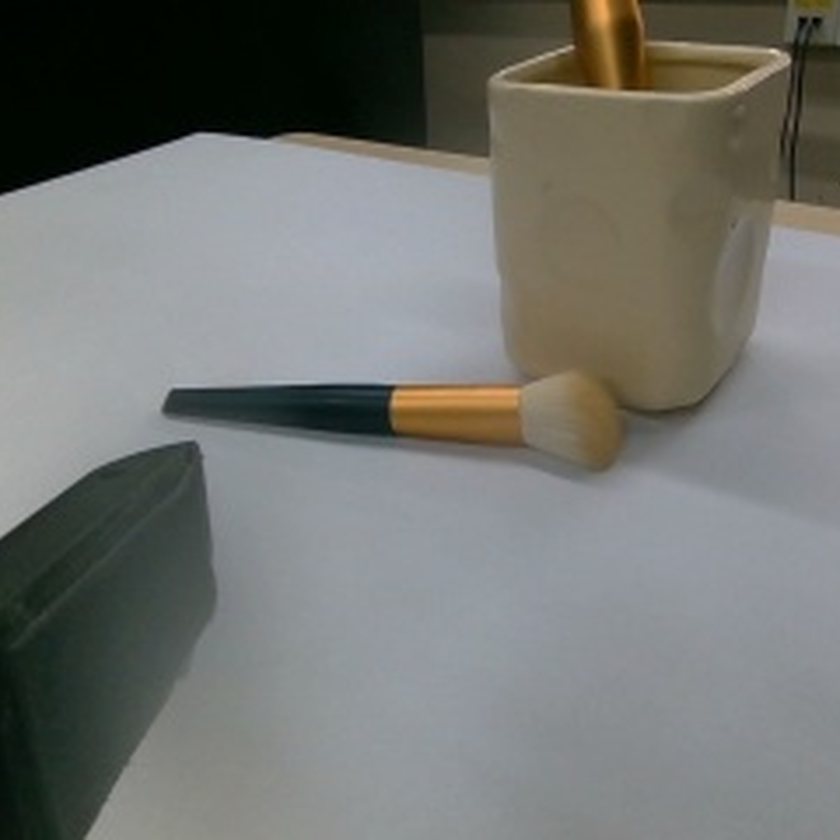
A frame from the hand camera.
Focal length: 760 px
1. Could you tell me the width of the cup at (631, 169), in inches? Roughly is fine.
4 inches
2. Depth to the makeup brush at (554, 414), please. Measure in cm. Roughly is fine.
24 centimetres
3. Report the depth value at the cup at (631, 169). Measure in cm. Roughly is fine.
22 centimetres
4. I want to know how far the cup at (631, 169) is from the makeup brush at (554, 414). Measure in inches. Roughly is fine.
3 inches
